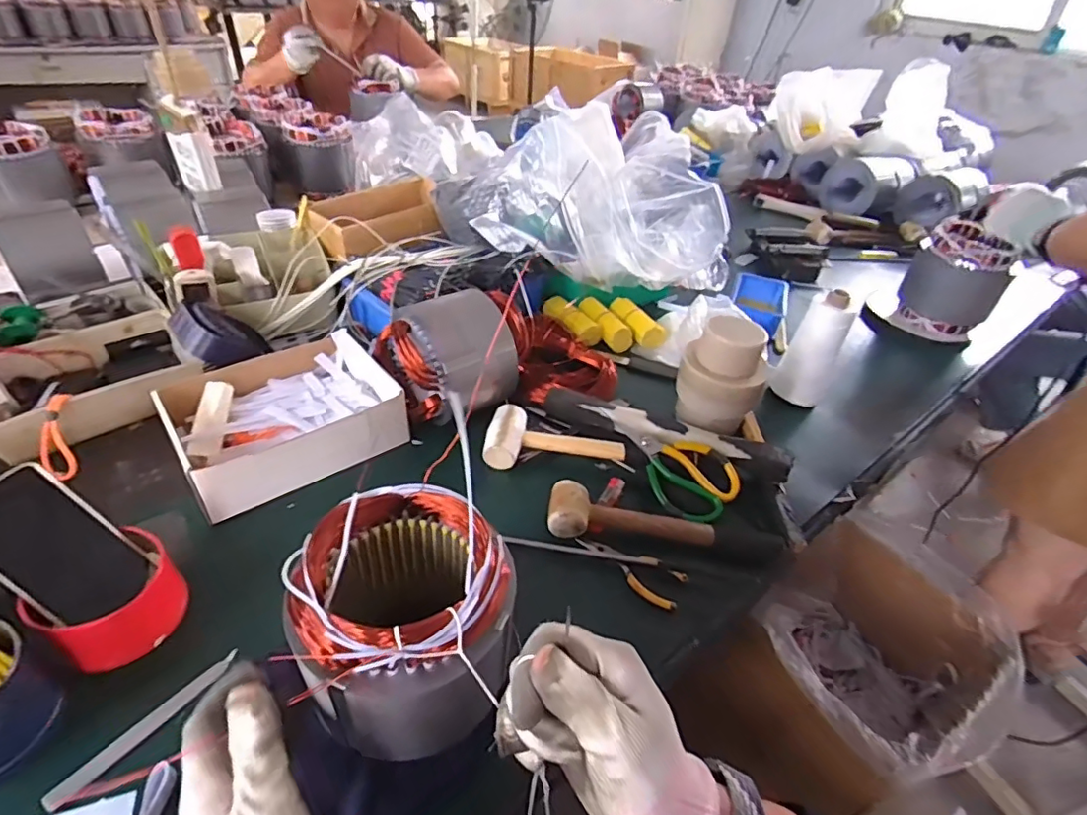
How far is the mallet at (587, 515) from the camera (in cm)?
62.0
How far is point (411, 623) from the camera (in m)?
0.339
